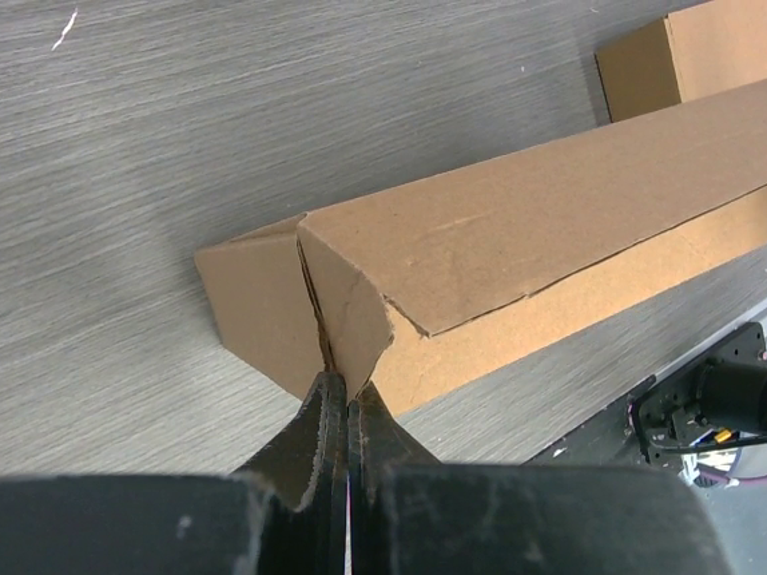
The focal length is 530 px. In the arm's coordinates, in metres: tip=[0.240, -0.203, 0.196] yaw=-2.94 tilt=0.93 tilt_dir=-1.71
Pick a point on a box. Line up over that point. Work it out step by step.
Box: pixel (711, 47)
Spot straight below the gripper: (275, 365)
Offset right in the picture ≈ 0.352 m
Offset up in the picture ≈ 0.224 m
Picture right, in the arm's axes = (cos(yaw), sin(yaw)) = (cos(-2.94), sin(-2.94)) = (-0.980, -0.200)
Picture up, in the arm's axes = (-sin(yaw), cos(yaw)) = (0.200, -0.980)
Move = offset right × picture right + offset up × picture up = 0.352 × (-0.980, -0.200) + 0.224 × (0.200, -0.980) = (-0.300, -0.290) m
New position = tip + move = (0.240, -0.203) + (-0.300, -0.290) = (-0.060, -0.493) m
Length of the move = √((-0.300)² + (-0.290)²) = 0.417 m
Lined up to begin with (within 0.02 m)? 0.417 ≥ 0.02, so no
